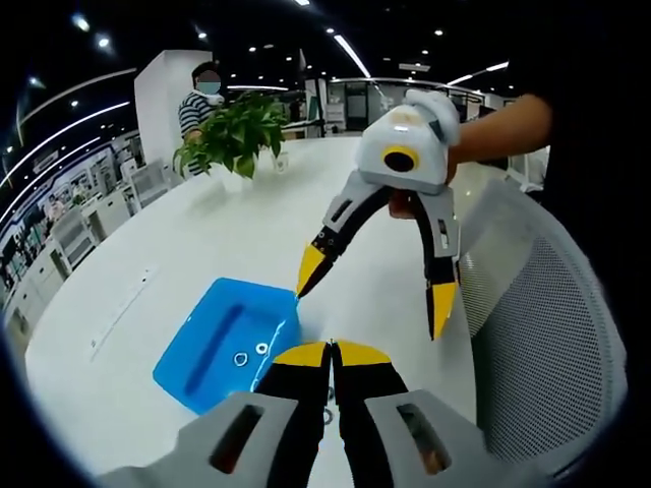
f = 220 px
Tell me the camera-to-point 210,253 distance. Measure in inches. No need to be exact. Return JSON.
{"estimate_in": 16}

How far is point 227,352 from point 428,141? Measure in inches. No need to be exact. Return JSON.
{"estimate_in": 12}

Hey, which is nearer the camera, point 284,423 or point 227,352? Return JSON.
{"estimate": "point 284,423"}

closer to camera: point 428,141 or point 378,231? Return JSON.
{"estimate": "point 428,141"}

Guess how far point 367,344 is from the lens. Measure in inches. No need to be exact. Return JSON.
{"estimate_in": 9}

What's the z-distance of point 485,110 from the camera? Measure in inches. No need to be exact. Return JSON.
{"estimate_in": 128}

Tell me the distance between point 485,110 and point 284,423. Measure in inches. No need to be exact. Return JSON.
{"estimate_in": 227}

